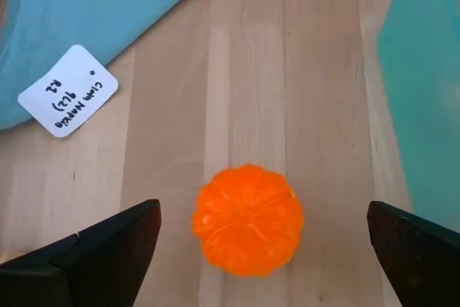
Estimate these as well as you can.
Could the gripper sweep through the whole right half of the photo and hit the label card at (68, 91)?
no
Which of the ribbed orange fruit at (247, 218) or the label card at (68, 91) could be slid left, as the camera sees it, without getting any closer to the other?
the label card
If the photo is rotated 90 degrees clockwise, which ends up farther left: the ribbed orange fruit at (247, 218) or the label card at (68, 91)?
the ribbed orange fruit
